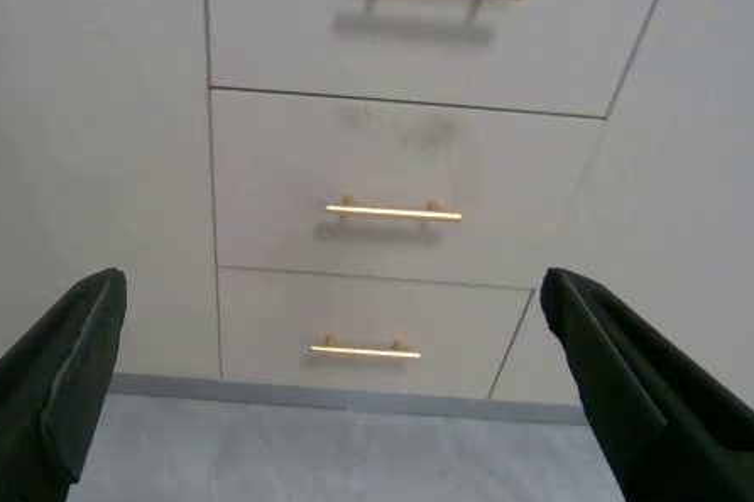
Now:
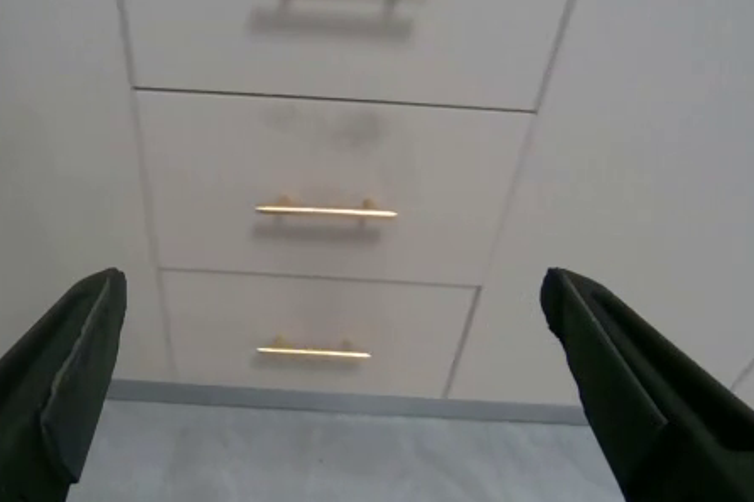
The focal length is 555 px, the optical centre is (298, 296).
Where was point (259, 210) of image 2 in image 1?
[327, 210]
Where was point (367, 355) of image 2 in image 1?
[417, 355]
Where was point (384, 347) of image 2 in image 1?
[435, 347]
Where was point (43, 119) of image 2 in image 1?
[116, 114]
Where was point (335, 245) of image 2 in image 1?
[394, 246]
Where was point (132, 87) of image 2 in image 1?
[209, 86]
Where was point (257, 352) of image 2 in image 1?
[310, 350]
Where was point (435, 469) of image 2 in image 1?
[477, 468]
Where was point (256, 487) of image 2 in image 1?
[303, 484]
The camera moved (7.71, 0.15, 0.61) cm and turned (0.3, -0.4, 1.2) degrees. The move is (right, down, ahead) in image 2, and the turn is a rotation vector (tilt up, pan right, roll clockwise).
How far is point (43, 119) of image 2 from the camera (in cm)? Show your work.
Same point in image 1: (116, 114)
Lens distortion: small
Corrected for the turn = (116, 114) rotated by (-0.3, 0.4, -1.2) degrees = (117, 121)
Disparity in x = 117 − 43 = 74 px
Pixels from centre = 117 − 298 = -181 px
Depth = (focal length × move right − pixels from centre × move ahead) ÷ disparity = (555 × 7.71 − (-181) × 0.61) ÷ 74 = (4279.05 − (-110.41)) ÷ 74 = 4389.46 ÷ 74 = 59.3 cm
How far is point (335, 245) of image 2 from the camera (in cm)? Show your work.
Same point in image 1: (394, 246)
Lens distortion: small
Corrected for the turn = (394, 246) rotated by (-0.3, 0.4, -1.2) degrees = (397, 247)
Disparity in x = 397 − 335 = 62 px
Pixels from centre = 397 − 298 = 99 px
Depth = (focal length × move right − pixels from centre × move ahead) ÷ disparity = (555 × 7.71 − 99 × 0.61) ÷ 62 = (4279.05 − 60.39) ÷ 62 = 4218.66 ÷ 62 = 68.0 cm
